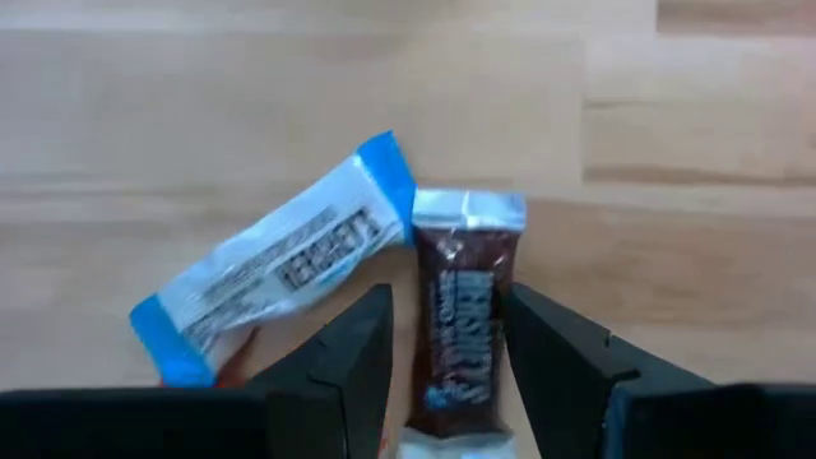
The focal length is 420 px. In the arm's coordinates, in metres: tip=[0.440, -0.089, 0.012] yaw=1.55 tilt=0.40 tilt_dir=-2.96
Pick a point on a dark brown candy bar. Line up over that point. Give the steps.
Dark brown candy bar: pixel (462, 313)
Going straight down, the gripper lands at: (455, 300)
Offset right in the image ≈ 0.002 m
Offset up in the image ≈ -0.003 m
Image right, in the arm's axes = (cos(yaw), sin(yaw)) = (cos(1.55), sin(1.55)) = (0.021, 1.000)
Image up, in the arm's axes = (-sin(yaw), cos(yaw)) = (-1.000, 0.021)
Move = offset right · image right + offset up · image up = 0.002 · (0.021, 1.000) + (-0.003) · (-1.000, 0.021) = (0.003, 0.002) m
Goal = tip + move = (0.440, -0.089) + (0.003, 0.002) = (0.443, -0.087) m
Length of the move = √(0.003² + 0.002²) = 0.004 m
Lined up before the move (within 0.02 m)? 0.004 < 0.02, so yes
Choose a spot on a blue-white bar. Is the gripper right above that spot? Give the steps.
Blue-white bar: pixel (287, 260)
Going straight down, the gripper lands at: (455, 300)
Offset right in the image ≈ -0.048 m
Offset up in the image ≈ 0.010 m
Image right, in the arm's axes = (cos(yaw), sin(yaw)) = (cos(1.55), sin(1.55)) = (0.021, 1.000)
Image up, in the arm's axes = (-sin(yaw), cos(yaw)) = (-1.000, 0.021)
Move = offset right · image right + offset up · image up = -0.048 · (0.021, 1.000) + 0.010 · (-1.000, 0.021) = (-0.011, -0.048) m
Goal = tip + move = (0.440, -0.089) + (-0.011, -0.048) = (0.429, -0.137) m
Length of the move = √((-0.011)² + (-0.048)²) = 0.049 m
Lined up (within 0.02 m)? 0.049 ≥ 0.02, so no
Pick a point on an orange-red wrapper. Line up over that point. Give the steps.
Orange-red wrapper: pixel (236, 365)
Going straight down, the gripper lands at: (455, 300)
Offset right in the image ≈ -0.068 m
Offset up in the image ≈ -0.023 m
Image right, in the arm's axes = (cos(yaw), sin(yaw)) = (cos(1.55), sin(1.55)) = (0.021, 1.000)
Image up, in the arm's axes = (-sin(yaw), cos(yaw)) = (-1.000, 0.021)
Move = offset right · image right + offset up · image up = -0.068 · (0.021, 1.000) + (-0.023) · (-1.000, 0.021) = (0.022, -0.068) m
Goal = tip + move = (0.440, -0.089) + (0.022, -0.068) = (0.462, -0.157) m
Length of the move = √(0.022² + (-0.068)²) = 0.071 m
Lined up before the move (within 0.02 m)? 0.071 ≥ 0.02, so no
